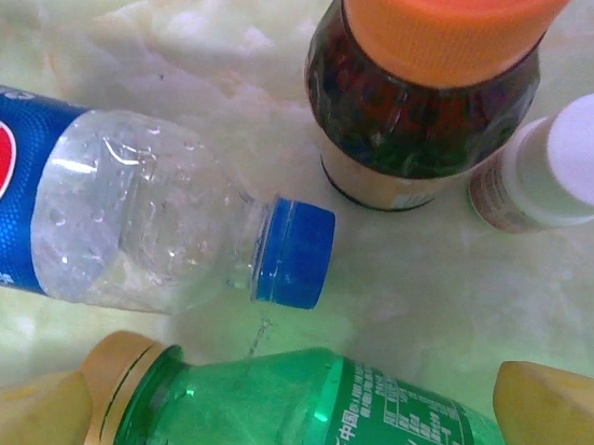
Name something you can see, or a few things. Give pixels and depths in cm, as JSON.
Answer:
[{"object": "green bottle", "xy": [313, 422], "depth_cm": 8.7}, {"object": "Pepsi bottle", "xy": [97, 218], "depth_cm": 9.8}, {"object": "small white-capped bottle", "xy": [555, 175], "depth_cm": 9.1}, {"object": "brown orange-capped vial", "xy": [431, 83], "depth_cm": 6.0}]

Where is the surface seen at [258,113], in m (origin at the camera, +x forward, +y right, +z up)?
(0.150, -0.014, 0.039)

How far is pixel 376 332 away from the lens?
0.457 feet

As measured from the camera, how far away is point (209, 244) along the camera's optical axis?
0.108 metres

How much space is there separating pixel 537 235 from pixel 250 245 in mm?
93

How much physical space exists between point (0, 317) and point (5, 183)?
0.278ft

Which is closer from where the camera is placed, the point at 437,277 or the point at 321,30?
the point at 321,30

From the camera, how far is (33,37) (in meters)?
0.162

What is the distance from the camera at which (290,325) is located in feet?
0.466

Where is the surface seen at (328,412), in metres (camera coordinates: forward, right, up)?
(0.089, 0.007, -0.040)

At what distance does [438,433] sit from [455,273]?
6.0 centimetres

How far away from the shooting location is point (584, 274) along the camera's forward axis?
13.5 cm

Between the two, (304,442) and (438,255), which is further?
(438,255)

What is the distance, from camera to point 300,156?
0.483 ft

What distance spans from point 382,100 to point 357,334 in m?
0.091

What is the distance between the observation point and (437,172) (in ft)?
0.268

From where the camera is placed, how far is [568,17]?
143 mm
